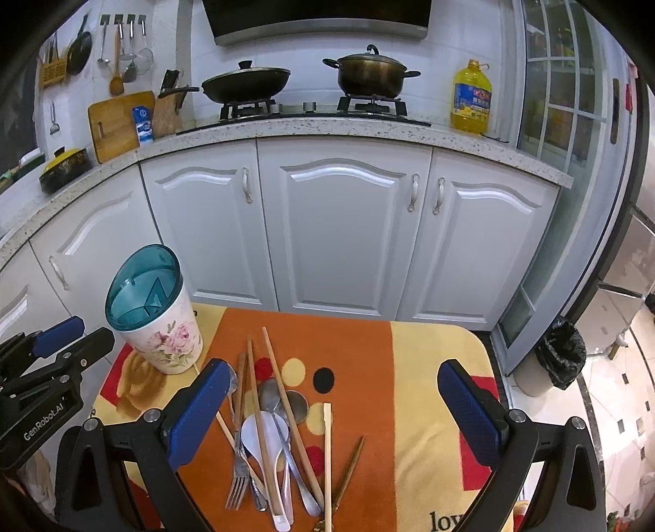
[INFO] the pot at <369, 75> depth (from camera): 55.9 centimeters.
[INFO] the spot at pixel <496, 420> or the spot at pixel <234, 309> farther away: The spot at pixel <234, 309>.
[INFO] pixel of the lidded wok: <245, 84>
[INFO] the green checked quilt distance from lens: Not found.
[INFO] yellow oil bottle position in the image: <471, 98>
